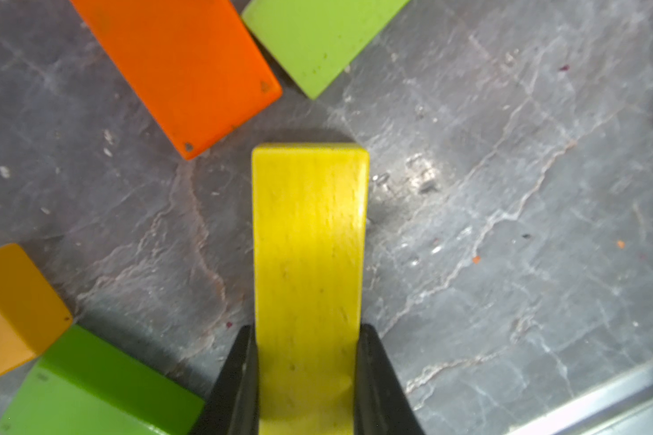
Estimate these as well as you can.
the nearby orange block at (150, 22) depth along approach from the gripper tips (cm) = 0.8
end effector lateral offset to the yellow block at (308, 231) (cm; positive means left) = -0.1
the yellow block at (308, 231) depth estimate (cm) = 7.6
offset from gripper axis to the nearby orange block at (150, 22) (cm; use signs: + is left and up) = (3.3, 8.7)
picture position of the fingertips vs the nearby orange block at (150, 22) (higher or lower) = lower
